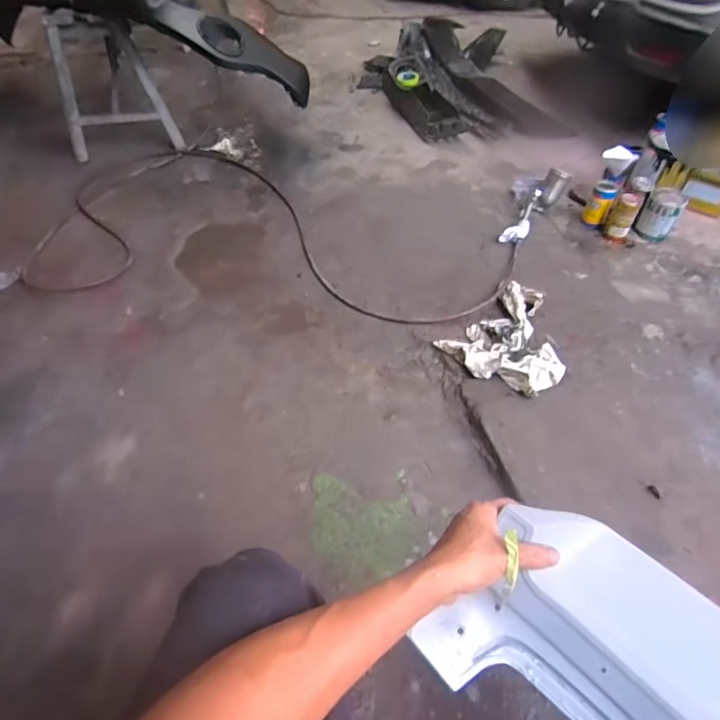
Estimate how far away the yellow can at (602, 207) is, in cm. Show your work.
Edges: (611, 181), (587, 226)
Actual span ≈ 16.2 cm
Span in the image = sqrt((611 - 587)^2 + (226 - 181)^2) = 51 px
Focal length ≈ 470 px
Depth = focal length * actual span / span in the image = 470 * 16.2 / 51 = 149.3 cm
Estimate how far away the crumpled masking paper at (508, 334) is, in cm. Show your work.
Edges: (457, 362), (544, 294)
Actual span ≈ 28.3 cm
Span in the image = sqrt((544 - 457)^2 + (362 - 294)^2) = 110 px
Depth = focal length * actual span / span in the image = 470 * 28.3 / 110 = 120.9 cm
